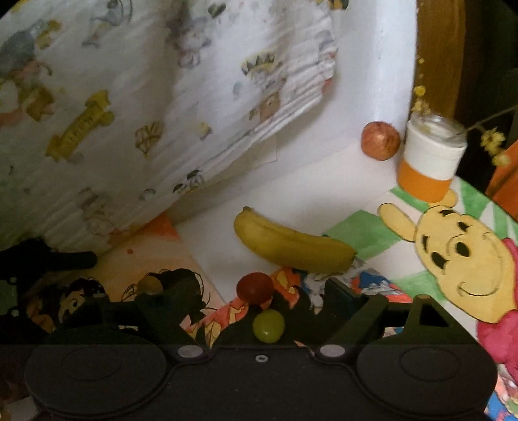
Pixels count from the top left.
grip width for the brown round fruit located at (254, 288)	0.032m
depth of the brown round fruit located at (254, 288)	0.199m
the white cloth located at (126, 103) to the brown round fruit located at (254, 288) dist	0.189m
